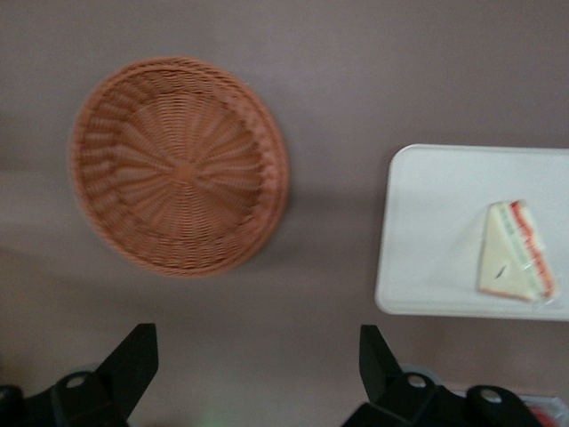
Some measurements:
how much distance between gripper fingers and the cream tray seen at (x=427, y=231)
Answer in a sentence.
The distance separating the cream tray seen at (x=427, y=231) from the fingertips is 16.7 inches.
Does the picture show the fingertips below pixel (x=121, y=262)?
Yes.
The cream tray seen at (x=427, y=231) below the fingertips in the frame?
No.
